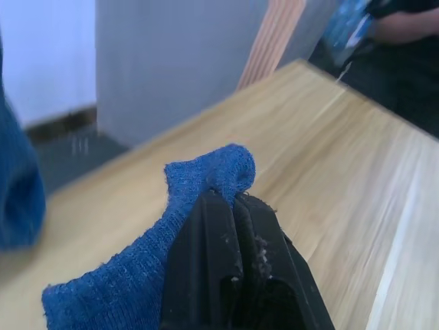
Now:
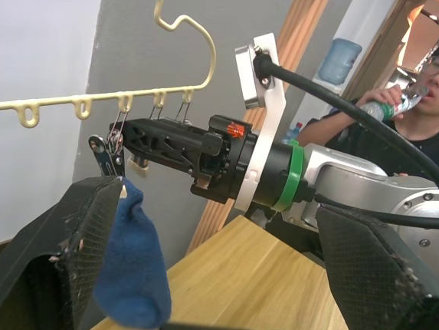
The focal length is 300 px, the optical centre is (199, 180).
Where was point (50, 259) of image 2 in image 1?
on the gripper
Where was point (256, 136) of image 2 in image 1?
out of view
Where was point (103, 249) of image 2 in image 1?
on the gripper
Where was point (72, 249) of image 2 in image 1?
on the gripper
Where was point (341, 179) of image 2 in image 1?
out of view
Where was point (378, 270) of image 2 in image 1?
on the gripper
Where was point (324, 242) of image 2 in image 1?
on the gripper
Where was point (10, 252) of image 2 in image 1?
on the gripper
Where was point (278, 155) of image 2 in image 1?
out of view
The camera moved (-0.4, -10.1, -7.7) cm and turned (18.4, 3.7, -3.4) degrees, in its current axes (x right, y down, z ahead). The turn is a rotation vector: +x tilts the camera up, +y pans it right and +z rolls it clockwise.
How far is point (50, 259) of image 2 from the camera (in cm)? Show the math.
Same point in image 1: it moves with the camera, so can't triangulate
Estimated depth ≈ 6.0 cm
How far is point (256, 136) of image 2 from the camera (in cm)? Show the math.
Same point in image 1: out of view, so can't triangulate
Estimated depth ≈ 19.9 cm
